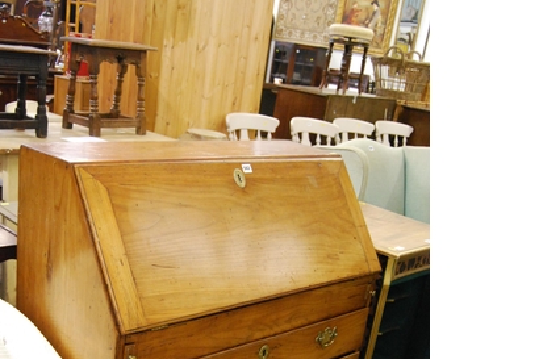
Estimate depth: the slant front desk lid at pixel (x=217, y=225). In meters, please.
2.235 m.
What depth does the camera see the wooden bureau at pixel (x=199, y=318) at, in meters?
2.137 m.
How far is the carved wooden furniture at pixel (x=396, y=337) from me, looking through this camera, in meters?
3.022 m.
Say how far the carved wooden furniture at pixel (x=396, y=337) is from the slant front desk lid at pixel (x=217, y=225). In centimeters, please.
103.6 cm.
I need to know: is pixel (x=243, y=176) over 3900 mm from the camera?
Nope.
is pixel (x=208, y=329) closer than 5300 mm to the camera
Yep.
